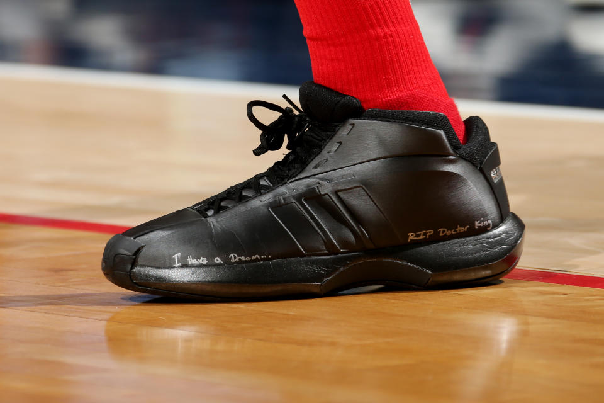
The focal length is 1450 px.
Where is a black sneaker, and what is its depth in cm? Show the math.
Position in the image: (335, 211)
Endpoints: (102, 258), (502, 179)
Size in pixels = √((502 - 102)² + (258 - 179)²) = 408 px
Physical size ≈ 31.7 cm
Distance from the camera = focal length · physical size / size in pixels = 1450 · 31.7 / 408 = 112.7 cm
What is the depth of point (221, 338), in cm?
99.9
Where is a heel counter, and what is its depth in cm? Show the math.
Position in the image: (496, 179)
Endpoints: (491, 143), (505, 218)
Size in pixels = √((505 - 491)² + (218 - 143)²) = 76 px
Physical size ≈ 6.2 cm
Distance from the camera = focal length · physical size / size in pixels = 1450 · 6.2 / 76 = 118.3 cm
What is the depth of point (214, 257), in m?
1.107
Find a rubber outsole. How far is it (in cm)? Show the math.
Position in the image: (325, 269)
Endpoints: (108, 279), (520, 254)
Size in pixels = √((520 - 108)² + (279 - 254)²) = 413 px
Physical size ≈ 32.1 cm
Distance from the camera = focal length · physical size / size in pixels = 1450 · 32.1 / 413 = 112.7 cm
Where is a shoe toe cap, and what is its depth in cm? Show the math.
Position in the image: (153, 245)
Endpoints: (102, 269), (203, 221)
Size in pixels = √((203 - 102)² + (269 - 221)²) = 112 px
Physical size ≈ 8.5 cm
Distance from the camera = focal length · physical size / size in pixels = 1450 · 8.5 / 112 = 110.0 cm
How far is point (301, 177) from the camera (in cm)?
113.2
